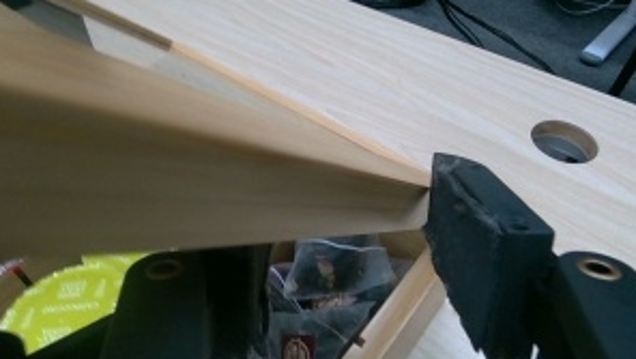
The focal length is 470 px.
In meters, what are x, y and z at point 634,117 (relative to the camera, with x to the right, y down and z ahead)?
(0.268, -0.053, 0.395)

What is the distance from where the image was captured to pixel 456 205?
0.282 feet

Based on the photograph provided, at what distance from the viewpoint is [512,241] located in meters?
0.071

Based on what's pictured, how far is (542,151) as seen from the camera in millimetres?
372

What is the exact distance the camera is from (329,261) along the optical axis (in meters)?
0.220

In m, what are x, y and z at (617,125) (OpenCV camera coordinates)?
(0.249, -0.045, 0.388)

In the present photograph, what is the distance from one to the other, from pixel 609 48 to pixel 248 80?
1711mm

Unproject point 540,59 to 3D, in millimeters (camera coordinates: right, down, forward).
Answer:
(767, -416, 1600)

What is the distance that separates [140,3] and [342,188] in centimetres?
53.3

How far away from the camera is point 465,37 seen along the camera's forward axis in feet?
5.533

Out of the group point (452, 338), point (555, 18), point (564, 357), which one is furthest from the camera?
point (555, 18)

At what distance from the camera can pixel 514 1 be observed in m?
1.876

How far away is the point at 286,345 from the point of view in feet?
0.635

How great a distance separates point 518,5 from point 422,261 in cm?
196.2

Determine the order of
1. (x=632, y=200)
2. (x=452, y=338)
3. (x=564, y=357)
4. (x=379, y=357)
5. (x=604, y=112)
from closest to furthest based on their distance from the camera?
(x=564, y=357), (x=379, y=357), (x=452, y=338), (x=632, y=200), (x=604, y=112)

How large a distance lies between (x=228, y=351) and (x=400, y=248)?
17.3 centimetres

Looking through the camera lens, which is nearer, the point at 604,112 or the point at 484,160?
the point at 484,160

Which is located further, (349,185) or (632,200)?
(632,200)

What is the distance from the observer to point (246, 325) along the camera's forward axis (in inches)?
3.00

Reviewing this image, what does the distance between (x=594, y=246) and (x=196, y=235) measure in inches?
12.52

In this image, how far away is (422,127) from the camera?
382 millimetres

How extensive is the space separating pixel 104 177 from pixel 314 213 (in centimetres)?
3.5

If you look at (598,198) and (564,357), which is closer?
(564,357)
